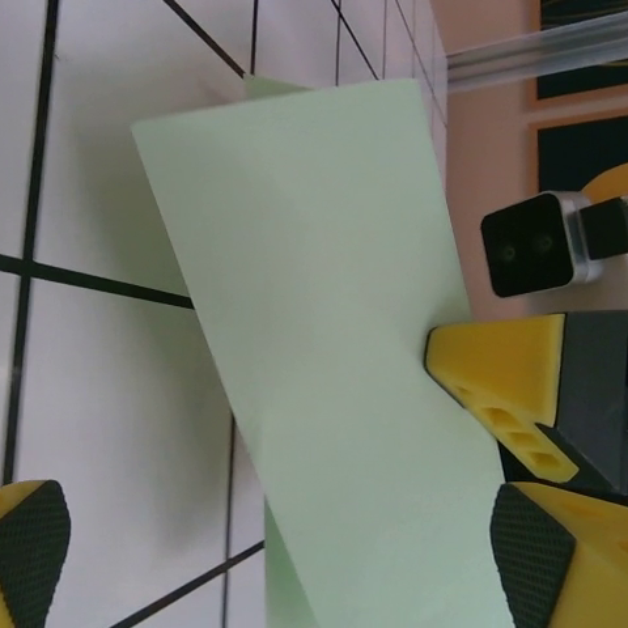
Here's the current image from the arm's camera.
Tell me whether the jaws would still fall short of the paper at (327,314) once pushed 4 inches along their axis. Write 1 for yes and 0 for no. 0
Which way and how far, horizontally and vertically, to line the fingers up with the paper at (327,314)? Right 0.6 inches and up 0.3 inches
